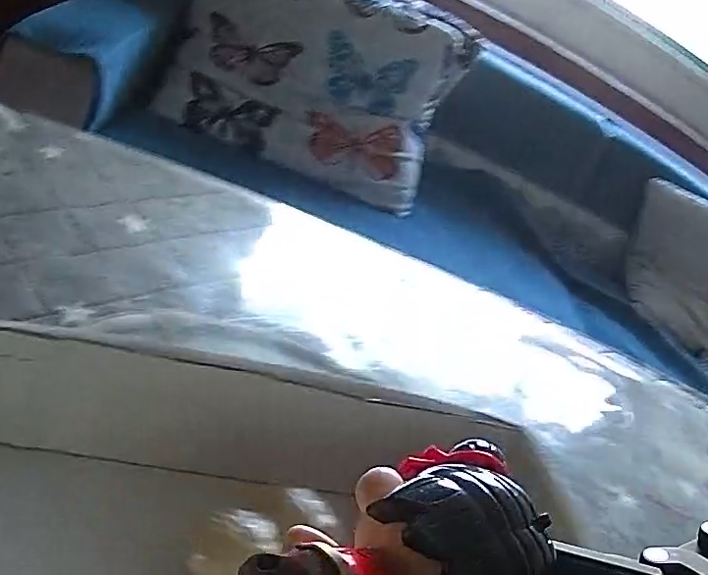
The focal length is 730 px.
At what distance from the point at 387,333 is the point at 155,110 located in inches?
45.82

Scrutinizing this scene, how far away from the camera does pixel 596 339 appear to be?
5.293ft

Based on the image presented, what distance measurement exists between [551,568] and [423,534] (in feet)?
0.128

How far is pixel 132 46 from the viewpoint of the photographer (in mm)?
1317

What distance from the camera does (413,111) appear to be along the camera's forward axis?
1678mm

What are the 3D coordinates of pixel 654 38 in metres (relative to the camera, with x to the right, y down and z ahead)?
(1.103, -0.982, 2.475)

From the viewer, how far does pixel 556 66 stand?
220.8cm

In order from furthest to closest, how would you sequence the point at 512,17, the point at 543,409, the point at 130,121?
the point at 512,17 > the point at 130,121 > the point at 543,409

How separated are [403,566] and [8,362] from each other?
200mm

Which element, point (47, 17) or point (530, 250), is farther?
point (530, 250)

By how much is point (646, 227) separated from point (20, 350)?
1.964 m

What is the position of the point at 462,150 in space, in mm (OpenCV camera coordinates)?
(287, -376, 1938)

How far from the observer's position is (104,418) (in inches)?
12.31

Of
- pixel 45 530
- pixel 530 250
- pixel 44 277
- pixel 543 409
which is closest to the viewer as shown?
pixel 45 530

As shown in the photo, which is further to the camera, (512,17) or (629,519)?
(512,17)

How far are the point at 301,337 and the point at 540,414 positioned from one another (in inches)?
7.81

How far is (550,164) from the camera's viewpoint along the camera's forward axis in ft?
6.429

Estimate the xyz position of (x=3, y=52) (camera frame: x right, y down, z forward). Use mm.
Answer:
(-604, -446, 1145)

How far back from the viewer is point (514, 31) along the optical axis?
2.186 m

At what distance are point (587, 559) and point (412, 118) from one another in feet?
5.134

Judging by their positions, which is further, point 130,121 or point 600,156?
point 600,156

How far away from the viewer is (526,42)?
2.195 m

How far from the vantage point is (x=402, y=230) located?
1.569 metres
